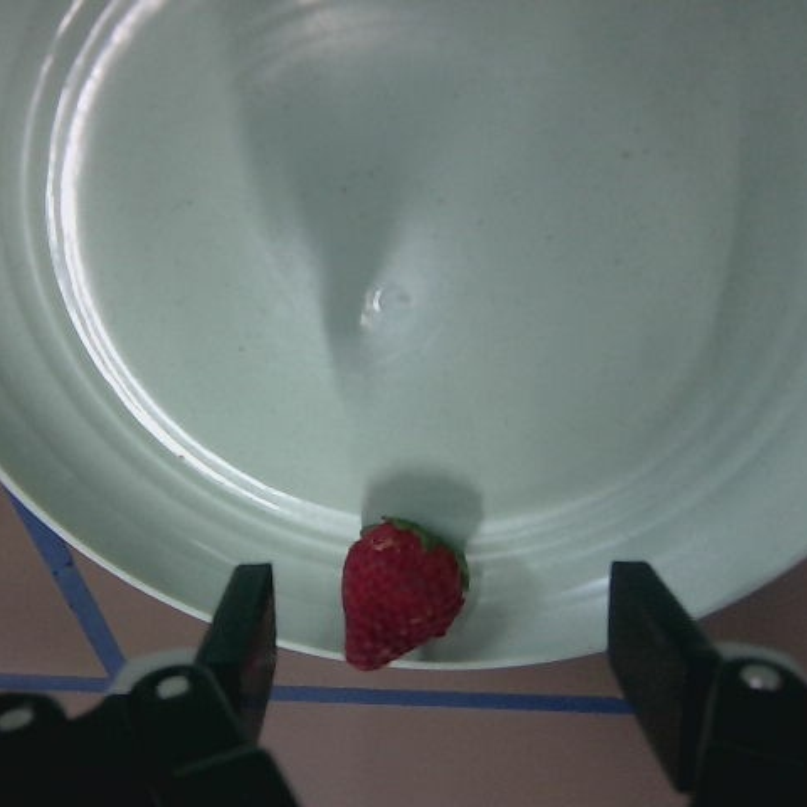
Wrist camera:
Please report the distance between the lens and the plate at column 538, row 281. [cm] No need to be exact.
about 16 centimeters

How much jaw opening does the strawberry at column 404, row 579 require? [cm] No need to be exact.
about 3 centimeters

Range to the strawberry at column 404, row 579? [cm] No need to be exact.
about 19 centimeters

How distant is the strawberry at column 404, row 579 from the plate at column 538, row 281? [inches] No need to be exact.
about 3 inches

